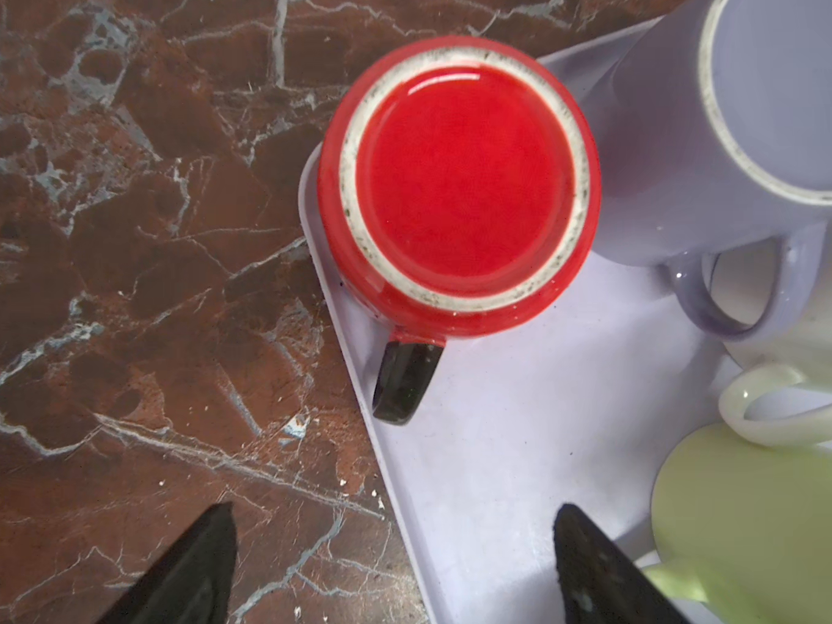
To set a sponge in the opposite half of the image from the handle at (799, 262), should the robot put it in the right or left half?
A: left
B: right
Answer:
A
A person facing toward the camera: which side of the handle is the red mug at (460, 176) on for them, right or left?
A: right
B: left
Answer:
A
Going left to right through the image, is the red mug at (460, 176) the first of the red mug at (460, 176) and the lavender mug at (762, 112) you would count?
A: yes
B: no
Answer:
A
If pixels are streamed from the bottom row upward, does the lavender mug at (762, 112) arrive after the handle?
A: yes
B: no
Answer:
A
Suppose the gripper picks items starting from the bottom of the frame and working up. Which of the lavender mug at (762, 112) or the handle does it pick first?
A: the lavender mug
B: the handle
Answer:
B
